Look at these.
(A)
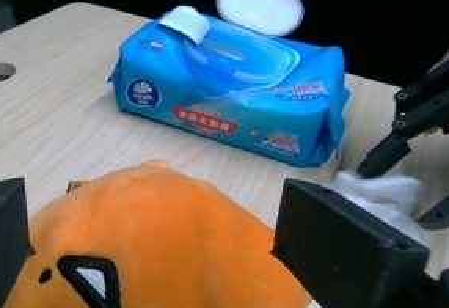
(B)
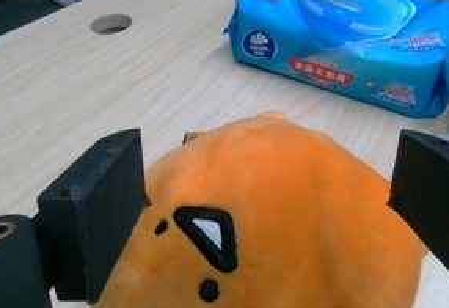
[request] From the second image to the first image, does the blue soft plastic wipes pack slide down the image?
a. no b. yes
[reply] b
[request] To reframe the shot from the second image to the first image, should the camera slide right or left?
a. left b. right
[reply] b
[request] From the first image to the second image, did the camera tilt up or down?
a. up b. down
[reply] b
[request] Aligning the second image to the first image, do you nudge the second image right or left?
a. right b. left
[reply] b
